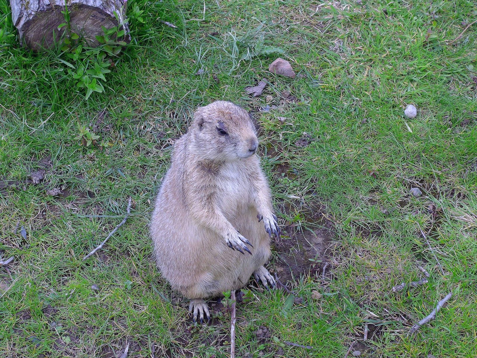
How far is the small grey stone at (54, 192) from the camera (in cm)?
543.0
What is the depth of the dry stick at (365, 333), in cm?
436.3
